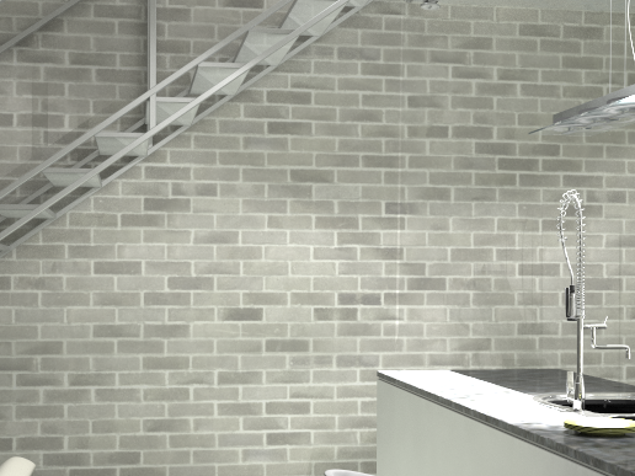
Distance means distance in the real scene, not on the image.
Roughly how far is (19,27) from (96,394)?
6.65ft

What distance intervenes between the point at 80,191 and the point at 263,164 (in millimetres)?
1018

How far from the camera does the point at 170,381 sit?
6018 millimetres

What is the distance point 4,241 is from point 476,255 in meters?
2.65

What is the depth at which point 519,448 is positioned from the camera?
10.5ft

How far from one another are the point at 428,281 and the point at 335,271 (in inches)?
21.7

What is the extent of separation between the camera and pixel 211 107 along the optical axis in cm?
603

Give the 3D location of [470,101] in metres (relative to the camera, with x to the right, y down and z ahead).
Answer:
(0.89, -0.79, 6.36)

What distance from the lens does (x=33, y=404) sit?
5.89 meters

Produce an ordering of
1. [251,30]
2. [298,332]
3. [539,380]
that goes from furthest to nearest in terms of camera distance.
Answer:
[298,332], [251,30], [539,380]

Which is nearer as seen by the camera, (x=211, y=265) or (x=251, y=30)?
(x=251, y=30)

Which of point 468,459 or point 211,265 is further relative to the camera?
point 211,265

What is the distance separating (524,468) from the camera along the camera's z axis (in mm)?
3162

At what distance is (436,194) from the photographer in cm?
631

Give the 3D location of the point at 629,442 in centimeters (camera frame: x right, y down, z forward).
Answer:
(84, 55, 293)

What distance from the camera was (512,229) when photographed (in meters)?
6.38

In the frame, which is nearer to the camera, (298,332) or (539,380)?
(539,380)

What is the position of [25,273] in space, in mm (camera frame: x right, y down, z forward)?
(-1580, 194, 5906)

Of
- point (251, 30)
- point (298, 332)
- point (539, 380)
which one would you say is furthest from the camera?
point (298, 332)

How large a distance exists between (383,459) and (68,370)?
6.40ft

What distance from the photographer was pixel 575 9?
21.3 ft

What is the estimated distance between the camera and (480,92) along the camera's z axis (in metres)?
6.37

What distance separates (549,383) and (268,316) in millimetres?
2024
